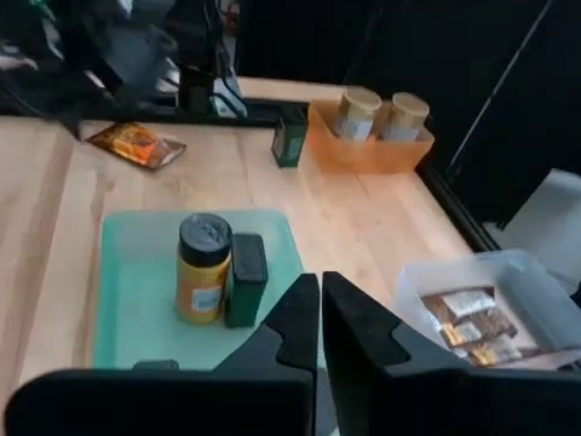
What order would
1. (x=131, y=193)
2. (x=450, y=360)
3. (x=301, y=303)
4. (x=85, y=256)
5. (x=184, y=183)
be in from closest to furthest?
(x=450, y=360), (x=301, y=303), (x=85, y=256), (x=131, y=193), (x=184, y=183)

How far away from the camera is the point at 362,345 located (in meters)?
0.066

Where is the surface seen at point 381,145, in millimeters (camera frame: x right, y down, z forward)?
(137, -109, 597)

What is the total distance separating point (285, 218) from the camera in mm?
424

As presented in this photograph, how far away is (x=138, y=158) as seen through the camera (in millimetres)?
534

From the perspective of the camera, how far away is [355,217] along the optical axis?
0.556 m

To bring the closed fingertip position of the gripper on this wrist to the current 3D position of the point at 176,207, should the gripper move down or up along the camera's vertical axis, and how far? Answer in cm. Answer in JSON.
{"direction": "up", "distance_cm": 3.2}

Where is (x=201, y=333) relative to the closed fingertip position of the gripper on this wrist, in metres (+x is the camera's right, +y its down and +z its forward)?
(-0.094, 0.094, 0.270)

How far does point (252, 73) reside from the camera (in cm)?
145.6

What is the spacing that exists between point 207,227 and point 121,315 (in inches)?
5.31

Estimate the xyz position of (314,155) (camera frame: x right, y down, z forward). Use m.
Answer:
(0.038, -0.101, 0.638)

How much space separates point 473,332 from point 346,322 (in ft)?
1.352

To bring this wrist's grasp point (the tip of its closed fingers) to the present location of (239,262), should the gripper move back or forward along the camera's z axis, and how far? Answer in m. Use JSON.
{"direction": "forward", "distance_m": 0.238}

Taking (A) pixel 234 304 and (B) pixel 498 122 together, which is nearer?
(A) pixel 234 304

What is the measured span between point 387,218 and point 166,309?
0.333 meters

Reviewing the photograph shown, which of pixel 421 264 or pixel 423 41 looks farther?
pixel 423 41

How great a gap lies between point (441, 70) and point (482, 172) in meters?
0.594

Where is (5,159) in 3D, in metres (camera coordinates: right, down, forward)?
(-0.365, -0.075, 0.487)

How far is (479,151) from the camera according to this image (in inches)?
64.89

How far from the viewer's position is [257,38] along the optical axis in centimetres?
135.5

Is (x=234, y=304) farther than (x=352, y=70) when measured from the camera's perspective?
No

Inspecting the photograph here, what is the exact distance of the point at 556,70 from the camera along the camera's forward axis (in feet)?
4.538

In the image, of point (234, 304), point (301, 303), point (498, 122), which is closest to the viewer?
point (301, 303)

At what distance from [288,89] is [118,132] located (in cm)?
34.7

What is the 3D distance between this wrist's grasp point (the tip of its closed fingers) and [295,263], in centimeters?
28.3

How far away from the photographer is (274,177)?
582 millimetres

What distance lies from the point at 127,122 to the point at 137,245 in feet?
0.899
